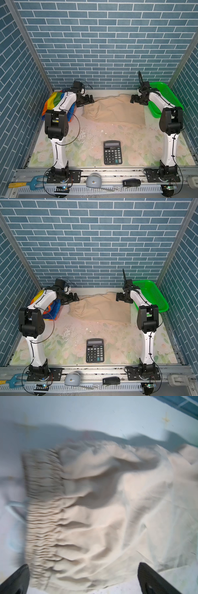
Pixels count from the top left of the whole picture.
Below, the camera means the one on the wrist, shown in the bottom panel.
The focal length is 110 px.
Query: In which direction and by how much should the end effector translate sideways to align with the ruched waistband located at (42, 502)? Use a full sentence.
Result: Centering the tool tip on the ruched waistband located at (42, 502) calls for a sideways translation of 5.6cm left.
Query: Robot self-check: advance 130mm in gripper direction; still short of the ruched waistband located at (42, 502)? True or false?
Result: false
